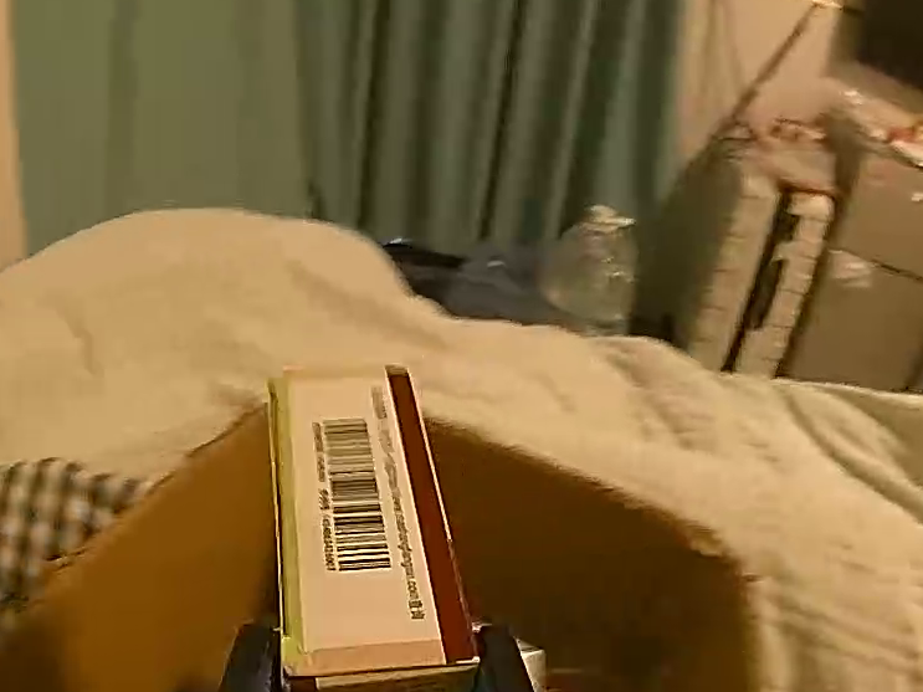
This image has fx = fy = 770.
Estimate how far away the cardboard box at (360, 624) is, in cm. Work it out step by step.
Physical size: about 2.8 cm
Edge pixels: (281, 631), (468, 615)
Size in the image = sqrt((468 - 281)^2 + (631 - 615)^2) = 188 px
Distance = focal length * physical size / size in the image = 770 * 2.8 / 188 = 11.5 cm
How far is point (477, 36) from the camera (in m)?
1.944
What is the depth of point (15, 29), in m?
0.678
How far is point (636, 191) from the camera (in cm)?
204.4
